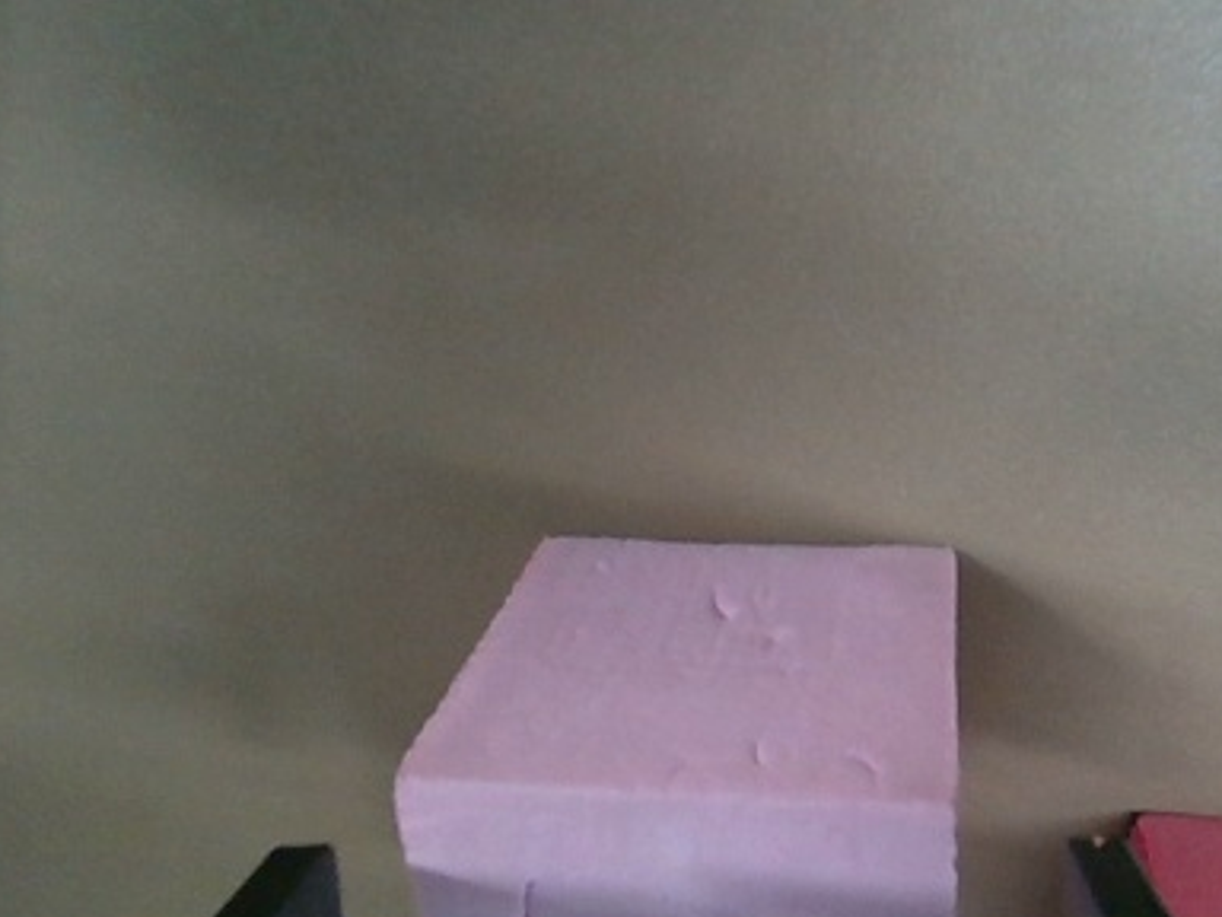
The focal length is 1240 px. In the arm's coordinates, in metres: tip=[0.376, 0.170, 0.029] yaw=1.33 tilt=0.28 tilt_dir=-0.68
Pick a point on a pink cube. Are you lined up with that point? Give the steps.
Pink cube: pixel (695, 835)
Spot straight below the gripper: (705, 857)
Offset right in the picture ≈ 0.004 m
Offset up in the picture ≈ 0.024 m
Picture right, in the arm's axes = (cos(yaw), sin(yaw)) = (cos(1.33), sin(1.33)) = (0.238, 0.971)
Picture up, in the arm's axes = (-sin(yaw), cos(yaw)) = (-0.971, 0.238)
Move = offset right * picture right + offset up * picture up = 0.004 * (0.238, 0.971) + 0.024 * (-0.971, 0.238) = (-0.022, 0.010) m
Target = tip + move = (0.376, 0.170) + (-0.022, 0.010) = (0.354, 0.180) m
Distance to move = sqrt((-0.022)^2 + 0.010^2) = 0.024 m
Lined up (within 0.02 m)? 0.024 >= 0.02, so no
